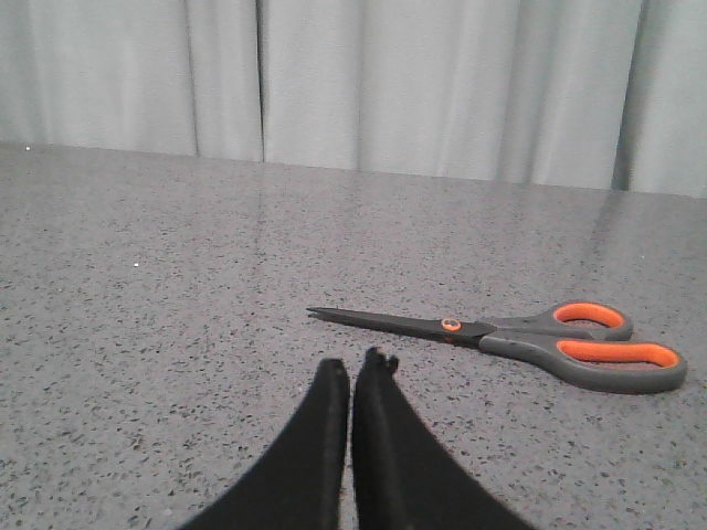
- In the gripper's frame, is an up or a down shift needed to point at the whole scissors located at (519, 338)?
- Down.
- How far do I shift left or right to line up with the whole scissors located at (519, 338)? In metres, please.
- 0.092 metres to the right.
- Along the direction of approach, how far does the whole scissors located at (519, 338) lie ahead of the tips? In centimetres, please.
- ~15.9 centimetres.
